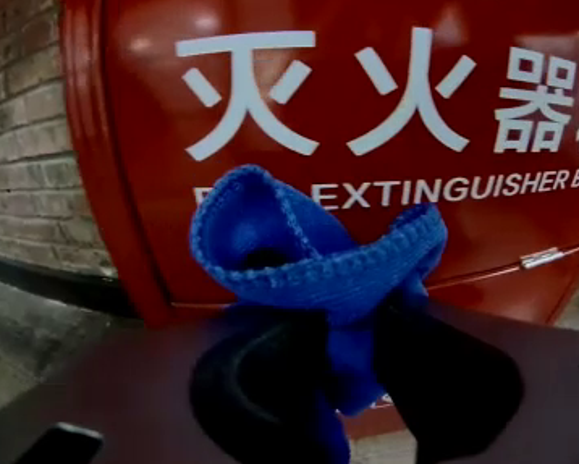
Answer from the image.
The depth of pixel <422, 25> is 0.05 m.
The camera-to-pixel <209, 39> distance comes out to 0.06 m.
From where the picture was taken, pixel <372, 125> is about 0.07 m away.
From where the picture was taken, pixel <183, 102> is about 0.08 m away.
